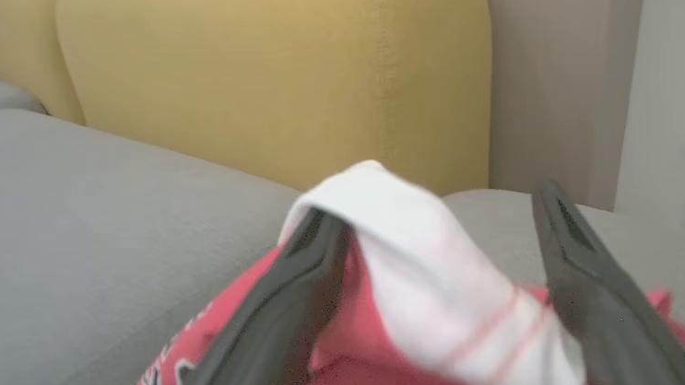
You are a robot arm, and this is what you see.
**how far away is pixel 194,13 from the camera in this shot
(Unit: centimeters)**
80.1

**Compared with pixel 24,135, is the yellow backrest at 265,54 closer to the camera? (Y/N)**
Y.

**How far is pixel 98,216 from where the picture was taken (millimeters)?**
622

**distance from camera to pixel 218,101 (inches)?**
32.8

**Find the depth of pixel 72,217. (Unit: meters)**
0.623

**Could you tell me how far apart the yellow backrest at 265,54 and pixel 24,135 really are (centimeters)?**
56.1

